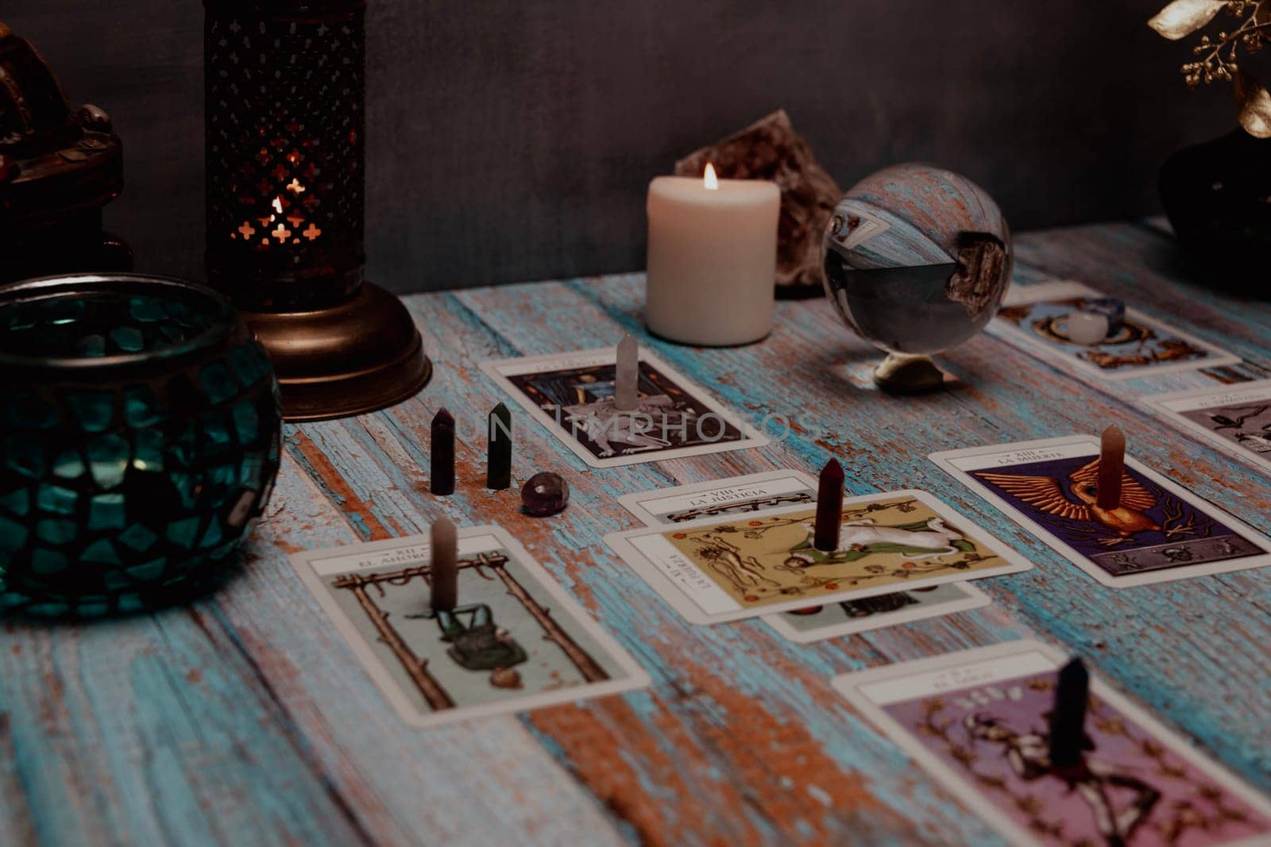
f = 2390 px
The straight-line distance between the tarot card near column 804, row 571 and the raw crystal rock near column 796, row 188 is 0.266 m.
The crystal ball is approximately 0.069 m in width.
Straight-line distance, the brass lantern base near column 345, row 355 to the white pillar candle near column 712, row 259: 0.154 m.
The real width of the white pillar candle is roughly 0.050 m.
To grasp the raw crystal rock near column 796, row 188, the gripper must open about 0.075 m.
The brass lantern base has a depth from the camera of 0.865 m.
In the depth comparison of the tarot card near column 804, row 571 and the white pillar candle, the closer one is the tarot card.
The longest side of the tarot card near column 804, row 571 is approximately 0.124 m.
